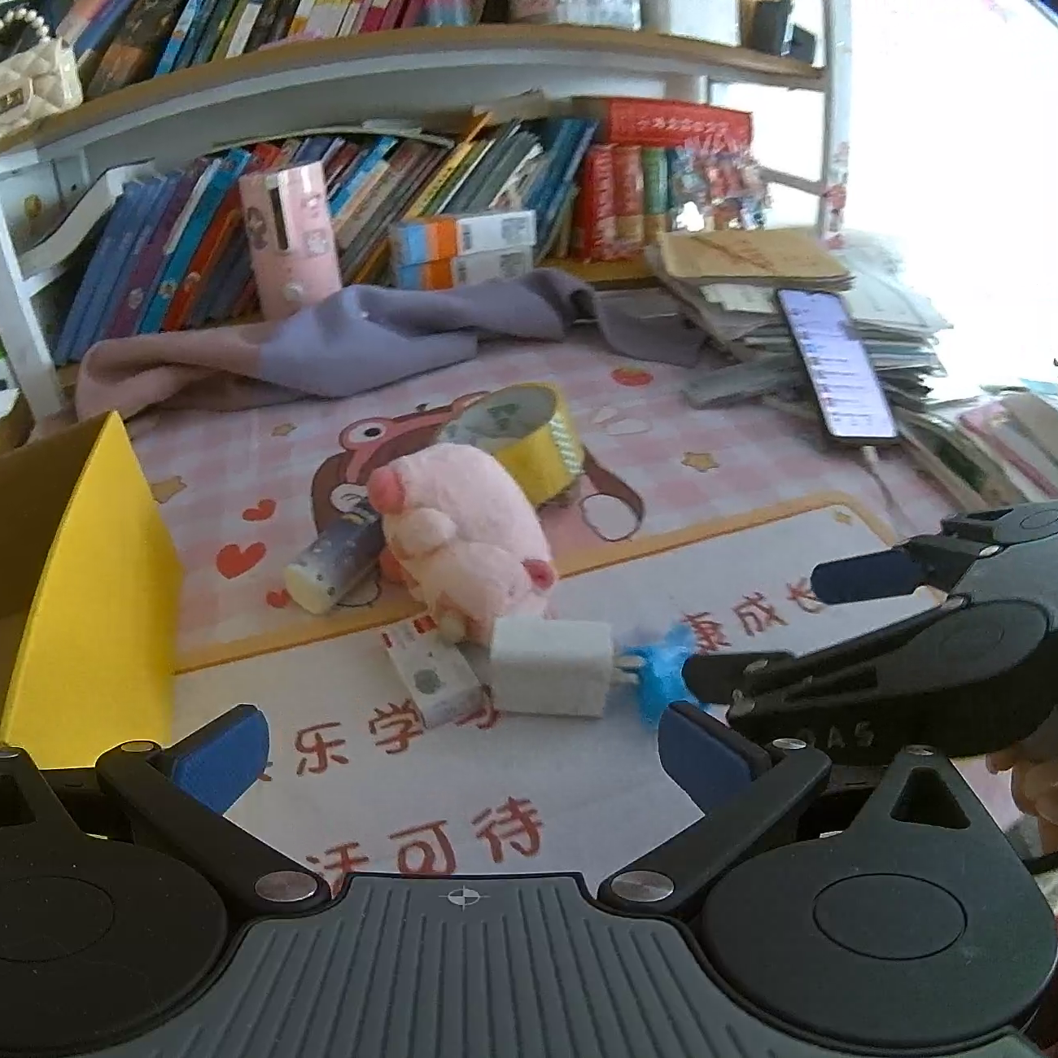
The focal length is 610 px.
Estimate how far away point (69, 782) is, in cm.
8.1
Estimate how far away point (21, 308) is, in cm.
44.8
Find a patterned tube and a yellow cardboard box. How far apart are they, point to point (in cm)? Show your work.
Patterned tube: at (335, 558), depth ≈ 31.5 cm
Yellow cardboard box: at (59, 587), depth ≈ 19.5 cm
Offset in the image plane ≈ 8.8 cm
Depth offset = 31.5 - 19.5 = 12.0 cm
Straight-line distance = √(offset in the image plane² + depth offset²) = √(8.8² + 12.0²) = 14.9 cm
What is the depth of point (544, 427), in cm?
33.2
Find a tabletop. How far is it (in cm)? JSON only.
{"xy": [693, 489], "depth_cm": 38.5}
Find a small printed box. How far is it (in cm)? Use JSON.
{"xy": [437, 680], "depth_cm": 27.1}
